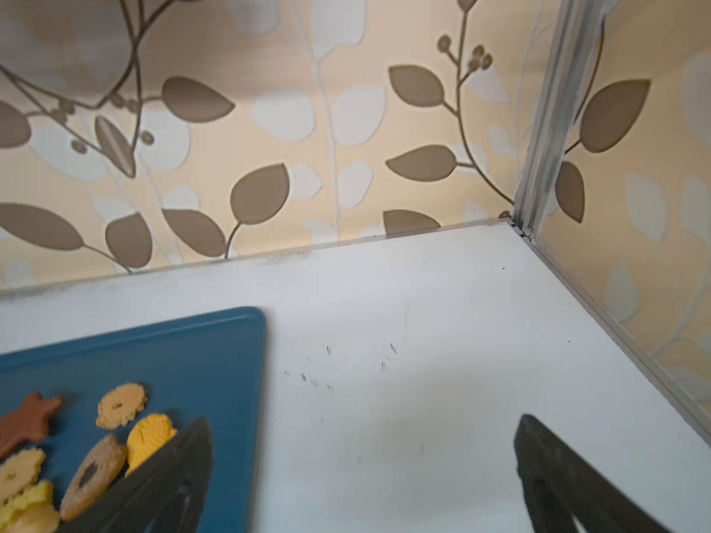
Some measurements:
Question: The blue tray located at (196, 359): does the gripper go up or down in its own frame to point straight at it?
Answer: down

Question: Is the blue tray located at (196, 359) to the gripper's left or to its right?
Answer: left

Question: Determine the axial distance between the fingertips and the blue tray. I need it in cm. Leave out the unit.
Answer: 19.4

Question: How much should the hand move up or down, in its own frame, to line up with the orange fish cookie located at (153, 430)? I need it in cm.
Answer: down 15.4

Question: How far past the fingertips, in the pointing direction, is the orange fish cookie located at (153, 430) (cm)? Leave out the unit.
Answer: 11.3

